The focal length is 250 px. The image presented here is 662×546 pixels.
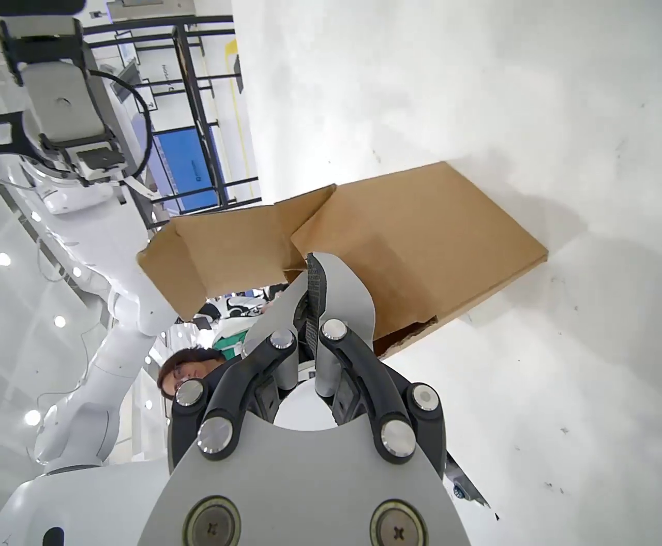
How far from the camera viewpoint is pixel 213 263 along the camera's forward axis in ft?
0.480

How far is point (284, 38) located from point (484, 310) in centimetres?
34.0

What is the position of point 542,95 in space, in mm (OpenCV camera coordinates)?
(103, -76, 93)

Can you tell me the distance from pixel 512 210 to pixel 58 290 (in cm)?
617.0

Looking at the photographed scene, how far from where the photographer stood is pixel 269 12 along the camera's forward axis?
0.883 feet

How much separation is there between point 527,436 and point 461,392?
2.16 inches

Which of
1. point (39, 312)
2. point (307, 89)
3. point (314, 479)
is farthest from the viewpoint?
point (39, 312)

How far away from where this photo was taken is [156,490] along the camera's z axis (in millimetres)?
327

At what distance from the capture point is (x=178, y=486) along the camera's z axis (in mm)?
52

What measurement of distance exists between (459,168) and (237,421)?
0.552 ft

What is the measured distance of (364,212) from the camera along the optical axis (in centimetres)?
13.0

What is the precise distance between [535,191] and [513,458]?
0.635 feet

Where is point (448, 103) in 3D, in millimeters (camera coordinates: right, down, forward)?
(83, -98, 134)

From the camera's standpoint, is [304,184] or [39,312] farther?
[39,312]

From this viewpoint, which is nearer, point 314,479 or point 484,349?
point 314,479

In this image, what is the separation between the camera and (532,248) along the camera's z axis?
11.3cm

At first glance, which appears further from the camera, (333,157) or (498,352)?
(333,157)

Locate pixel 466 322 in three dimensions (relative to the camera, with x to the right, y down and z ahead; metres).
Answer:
(0.117, 0.038, 0.176)

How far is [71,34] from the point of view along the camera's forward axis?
0.497 feet

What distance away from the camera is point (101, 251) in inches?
13.65

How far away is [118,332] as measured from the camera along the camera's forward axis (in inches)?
18.48

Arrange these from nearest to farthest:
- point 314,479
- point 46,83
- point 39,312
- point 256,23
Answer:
point 314,479 → point 46,83 → point 256,23 → point 39,312

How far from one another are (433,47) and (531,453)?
0.874 feet
